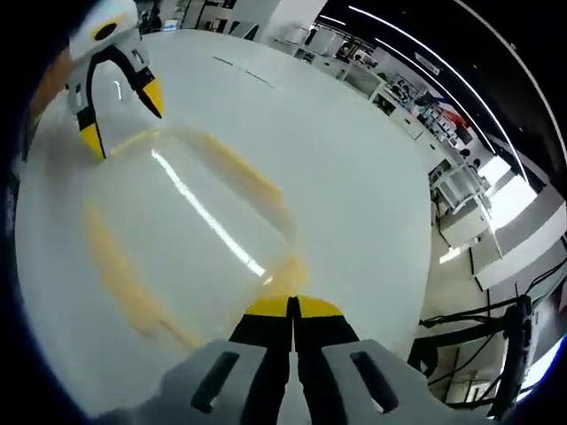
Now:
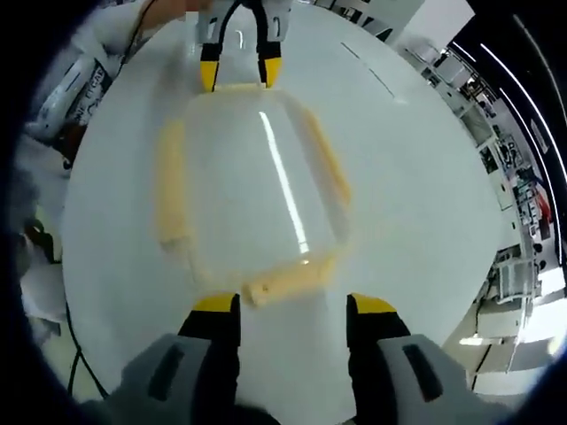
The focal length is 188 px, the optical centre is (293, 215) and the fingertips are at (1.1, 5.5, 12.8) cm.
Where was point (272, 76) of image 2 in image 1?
[159, 105]
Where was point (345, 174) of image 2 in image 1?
[263, 177]
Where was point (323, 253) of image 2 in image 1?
[283, 261]
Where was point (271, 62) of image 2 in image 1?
[149, 88]
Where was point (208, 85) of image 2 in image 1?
[98, 152]
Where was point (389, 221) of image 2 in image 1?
[325, 201]
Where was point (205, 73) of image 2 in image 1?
[90, 140]
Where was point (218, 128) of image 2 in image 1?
[126, 191]
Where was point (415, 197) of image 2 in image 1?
[336, 168]
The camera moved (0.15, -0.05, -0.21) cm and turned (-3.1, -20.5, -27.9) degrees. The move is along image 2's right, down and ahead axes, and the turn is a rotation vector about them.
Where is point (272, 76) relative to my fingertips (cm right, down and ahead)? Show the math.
Same point in image 1: (159, 105)
Lens distortion: too large to triangulate
Estimated depth ≈ 17.8 cm
Right of the camera ≈ -2.6 cm
Down from the camera ≈ -16.6 cm
From the fingertips = (right, down, depth) - fingertips = (-2.6, -16.6, 17.8) - (1.1, 5.5, 12.8) = (-3.7, -22.1, 5.0) cm
If I closed now, would that point be between the fingertips? no
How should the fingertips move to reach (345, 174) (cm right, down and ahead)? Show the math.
Same point in image 1: (263, 177)
Lens distortion: small
Without the rotation = (263, 177) rotated by (3.1, 20.5, 27.9) degrees = (353, 172)
Parallax in x = 353 - 345 = 8 px, too small to triangulate
Estimated depth ≈ 18.1 cm
Right of the camera ≈ 5.3 cm
Down from the camera ≈ -4.0 cm
From the fingertips = (right, down, depth) - fingertips = (5.3, -4.0, 18.1) - (1.1, 5.5, 12.8) = (4.2, -9.5, 5.3) cm
If I closed now, would that point be between the fingertips? no
